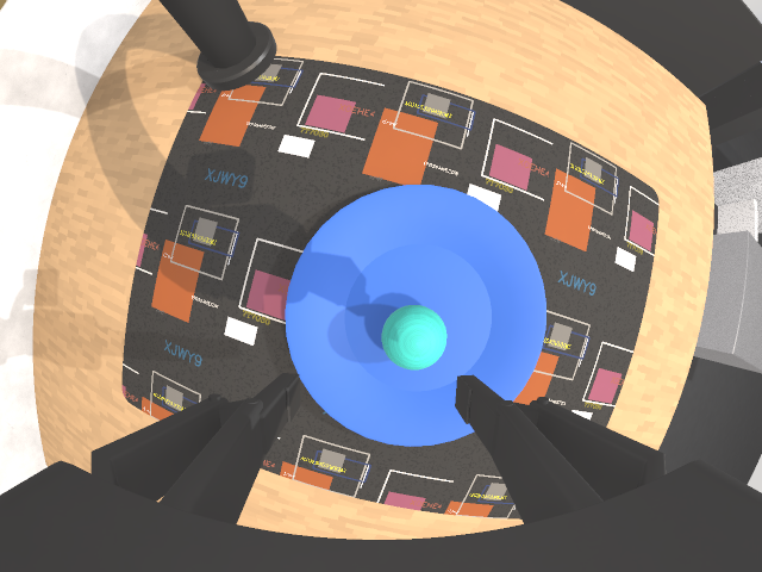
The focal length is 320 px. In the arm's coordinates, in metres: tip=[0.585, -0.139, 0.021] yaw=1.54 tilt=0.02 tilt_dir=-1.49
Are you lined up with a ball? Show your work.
Ball: pixel (413, 337)
Going straight down, the gripper lands at: (379, 343)
Offset right in the picture ≈ 0.024 m
Offset up in the picture ≈ 0.015 m
Picture right, in the arm's axes = (cos(yaw), sin(yaw)) = (cos(1.54), sin(1.54)) = (0.031, 1.000)
Picture up, in the arm's axes = (-sin(yaw), cos(yaw)) = (-1.000, 0.031)
Move = offset right × picture right + offset up × picture up = 0.024 × (0.031, 1.000) + 0.015 × (-1.000, 0.031) = (-0.014, 0.024) m
New position = tip + move = (0.585, -0.139) + (-0.014, 0.024) = (0.571, -0.115) m
Distance to move = √((-0.014)² + 0.024²) = 0.028 m
Lined up (within 0.02 m)? 0.028 ≥ 0.02, so no
